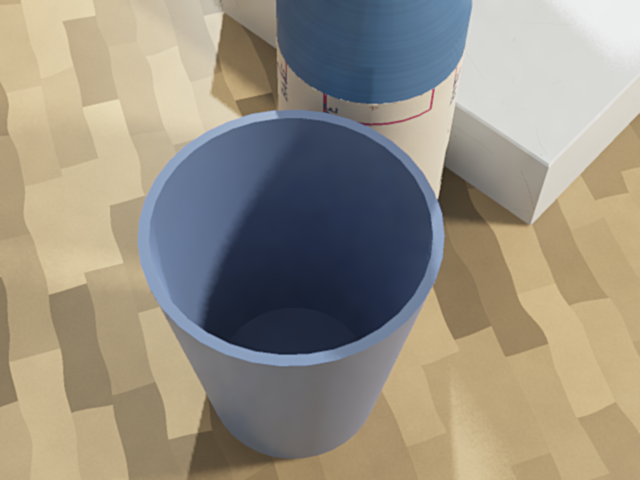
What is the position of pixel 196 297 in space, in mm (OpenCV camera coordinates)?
(-39, 18, 335)

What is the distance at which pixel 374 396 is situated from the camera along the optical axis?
328 mm

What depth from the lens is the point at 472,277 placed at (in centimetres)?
39.0

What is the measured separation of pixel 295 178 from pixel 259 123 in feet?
0.09

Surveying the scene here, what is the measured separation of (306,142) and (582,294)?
0.13 meters

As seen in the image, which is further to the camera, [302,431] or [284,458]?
[284,458]

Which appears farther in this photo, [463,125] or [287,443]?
[463,125]

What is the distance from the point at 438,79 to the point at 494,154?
82 millimetres

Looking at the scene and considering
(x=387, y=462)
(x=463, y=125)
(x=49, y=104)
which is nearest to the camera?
(x=387, y=462)

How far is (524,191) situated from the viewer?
1.282ft

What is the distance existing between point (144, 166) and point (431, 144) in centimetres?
12.8

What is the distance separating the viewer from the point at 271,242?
350mm

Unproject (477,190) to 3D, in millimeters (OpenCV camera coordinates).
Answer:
(61, -19, 412)

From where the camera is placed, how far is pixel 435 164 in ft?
1.17

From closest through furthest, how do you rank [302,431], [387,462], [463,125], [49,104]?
[302,431] → [387,462] → [463,125] → [49,104]

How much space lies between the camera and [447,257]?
0.40m

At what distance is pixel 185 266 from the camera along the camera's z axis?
32.1cm

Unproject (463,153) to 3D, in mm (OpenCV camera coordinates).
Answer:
(54, -33, 403)

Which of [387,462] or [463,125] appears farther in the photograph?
[463,125]

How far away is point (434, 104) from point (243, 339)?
0.356 ft

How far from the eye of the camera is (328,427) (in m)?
0.32

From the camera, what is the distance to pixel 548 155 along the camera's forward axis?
0.37 meters

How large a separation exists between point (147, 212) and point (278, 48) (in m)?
0.07
